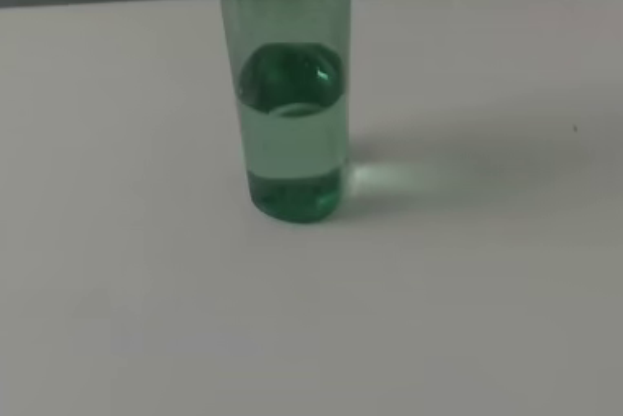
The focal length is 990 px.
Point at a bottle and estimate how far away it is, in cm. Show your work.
Location: (289, 41)
Endpoints: (225, 29), (349, 29)
Apparent size = 349 - 225 = 124 px
True size: about 6.3 cm
Depth = focal length * true size / apparent size = 990 * 6.3 / 124 = 50.3 cm
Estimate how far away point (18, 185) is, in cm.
61.5
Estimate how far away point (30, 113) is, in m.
0.666
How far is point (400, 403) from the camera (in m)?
0.500
